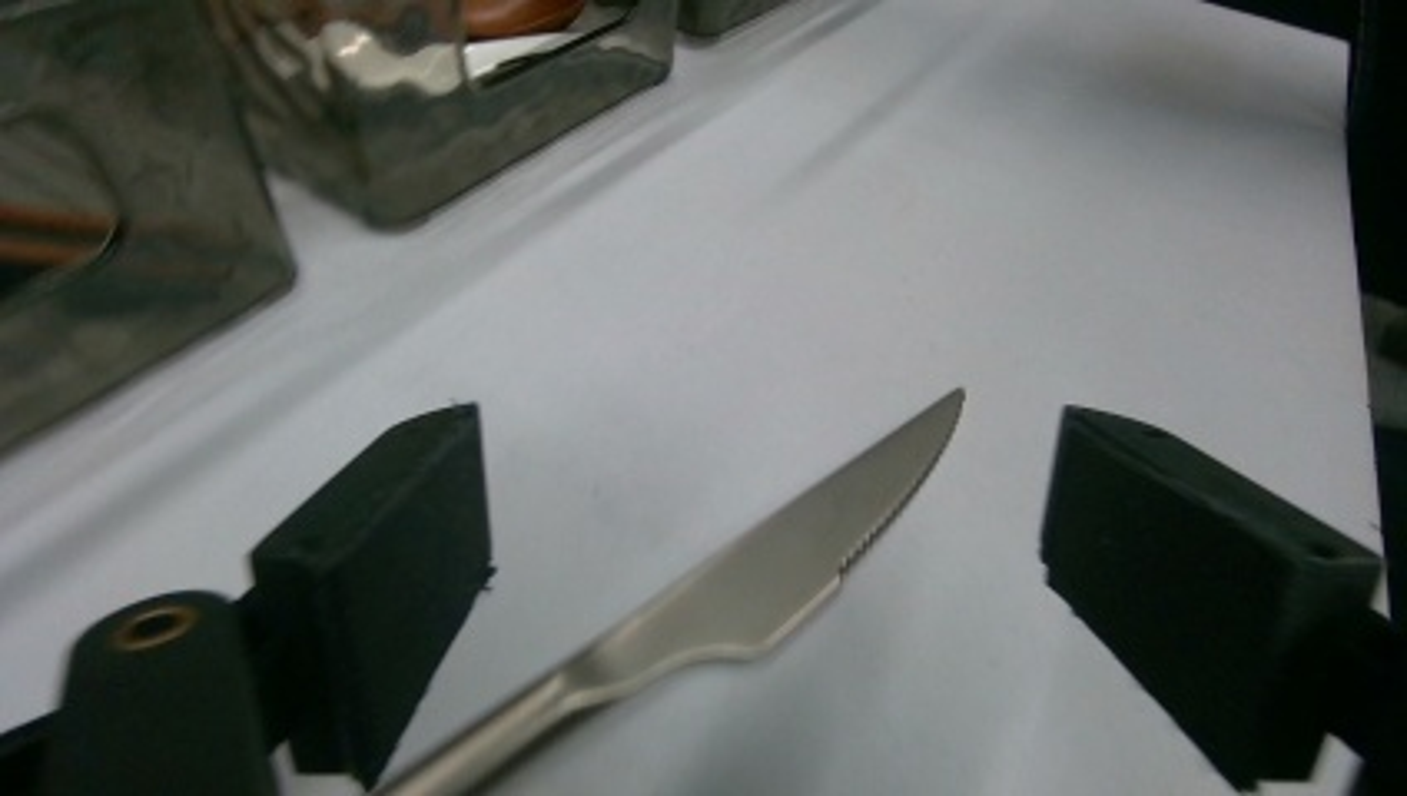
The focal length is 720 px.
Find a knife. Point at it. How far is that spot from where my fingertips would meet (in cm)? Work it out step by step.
Where the fingertips would meet: at (765, 446), depth ≈ 11.4 cm
Knife: at (781, 562), depth ≈ 15.1 cm
Forward = object depth − fingertip depth = 15.1 − 11.4 = 3.7 cm
Right of the fingertips ≈ 0.7 cm
Down from the fingertips ≈ 2.7 cm
Distance = √(forward² + right² + down²) = √(3.7² + 0.7² + 2.7²) = 4.6 cm
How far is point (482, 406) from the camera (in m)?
0.172
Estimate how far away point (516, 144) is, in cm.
23.1
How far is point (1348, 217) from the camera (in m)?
0.284
